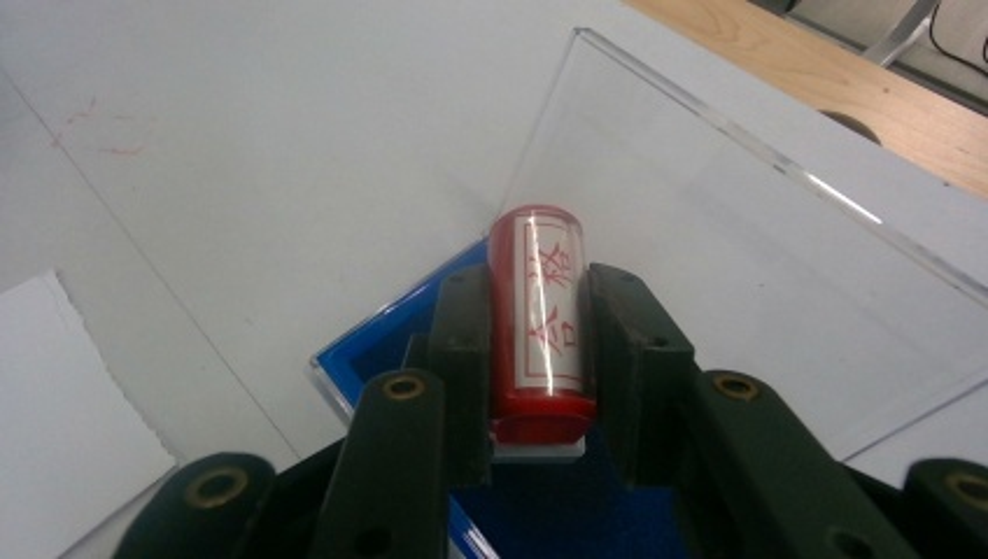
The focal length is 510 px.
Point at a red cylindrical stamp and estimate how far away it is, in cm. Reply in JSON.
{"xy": [544, 408], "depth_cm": 8.4}
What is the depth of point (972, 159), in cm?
28.1
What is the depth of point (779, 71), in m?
0.32
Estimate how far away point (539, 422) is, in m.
0.09
